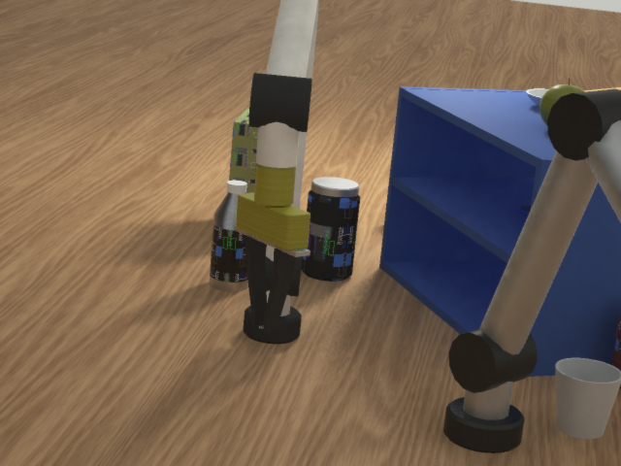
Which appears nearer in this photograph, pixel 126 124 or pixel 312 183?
pixel 312 183

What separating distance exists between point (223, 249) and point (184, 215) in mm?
413

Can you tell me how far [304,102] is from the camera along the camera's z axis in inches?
61.39

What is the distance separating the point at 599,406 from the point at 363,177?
50.03 inches

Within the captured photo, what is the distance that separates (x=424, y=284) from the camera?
2.204 m

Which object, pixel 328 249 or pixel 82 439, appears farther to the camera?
pixel 328 249

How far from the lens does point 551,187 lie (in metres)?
1.538

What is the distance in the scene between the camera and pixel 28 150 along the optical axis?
2854 mm

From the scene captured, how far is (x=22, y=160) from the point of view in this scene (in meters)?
2.773

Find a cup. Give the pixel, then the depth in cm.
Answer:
(585,396), 169.4 cm

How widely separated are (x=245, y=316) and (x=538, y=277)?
503 millimetres

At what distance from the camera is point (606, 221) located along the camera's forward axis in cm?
187.1

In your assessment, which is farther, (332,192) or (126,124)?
(126,124)

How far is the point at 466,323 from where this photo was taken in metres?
2.046

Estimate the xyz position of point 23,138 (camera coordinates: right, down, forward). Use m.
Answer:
(-0.599, -0.198, 2.955)

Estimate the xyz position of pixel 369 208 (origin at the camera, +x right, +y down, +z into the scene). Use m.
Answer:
(0.111, -0.047, 2.671)

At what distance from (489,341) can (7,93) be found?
2041mm

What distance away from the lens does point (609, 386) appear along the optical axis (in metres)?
1.692
